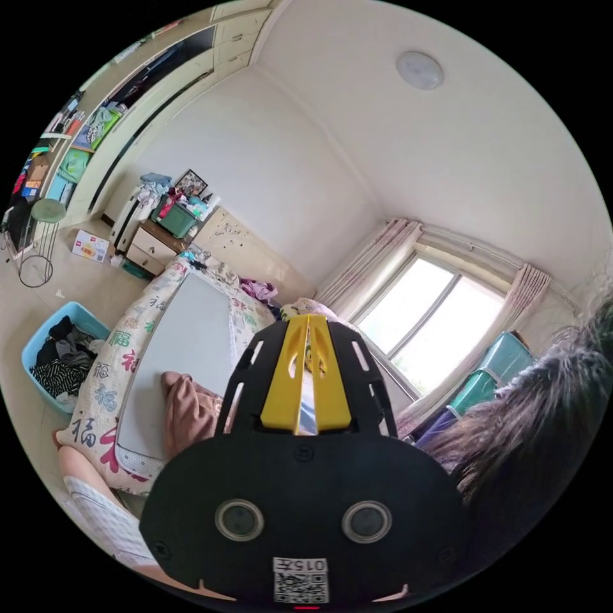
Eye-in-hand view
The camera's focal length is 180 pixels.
Where along the depth axis is pixel column 276, row 302, counting from the camera?
2.69 meters
If you stretched a string from pixel column 276, row 302 straight to pixel column 274, row 317, how long would it be?
0.44 meters
Which is the more distant of pixel column 196, row 251 and pixel column 325, row 214?
Pixel column 325, row 214
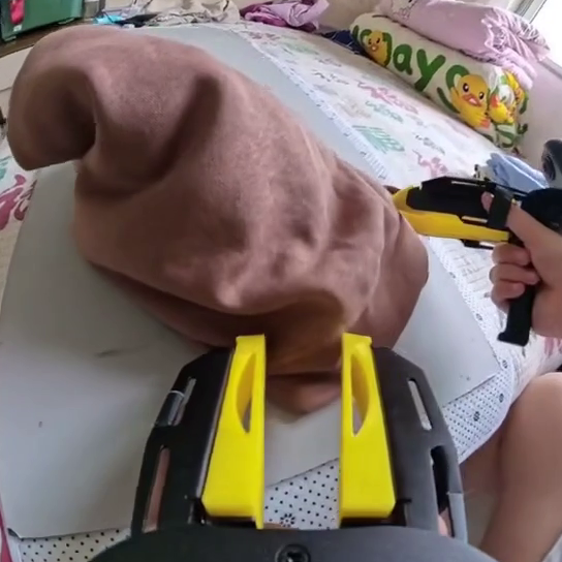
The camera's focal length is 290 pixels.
Where along the depth axis is pixel column 465, row 367, counting from the camera?
0.26 meters
If you stretched a string from pixel column 125, row 187 straight to pixel column 420, row 160, how long would it be?
0.59 meters
Which is the more distant of pixel column 125, row 187 and pixel column 54, row 303?
Pixel column 54, row 303
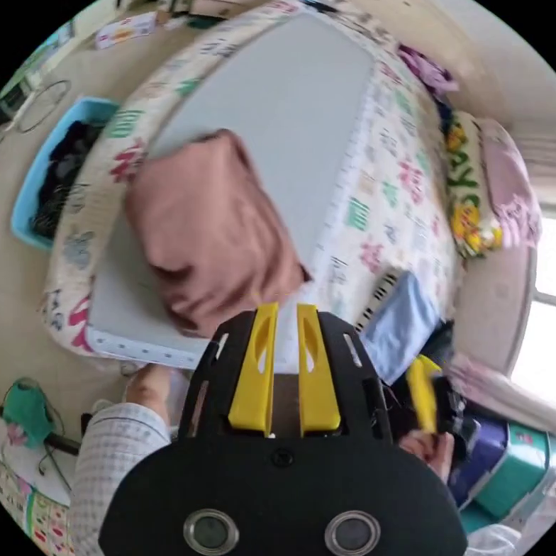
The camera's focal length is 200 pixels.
Where along the depth axis is pixel column 124, row 259, counting from the camera?
0.34 meters
If you stretched a string from pixel column 230, row 128 straight to pixel column 448, row 294, how long would it be?
1.51 meters
Which is the more distant of pixel column 230, row 128 and pixel column 406, row 222?
Pixel column 406, row 222
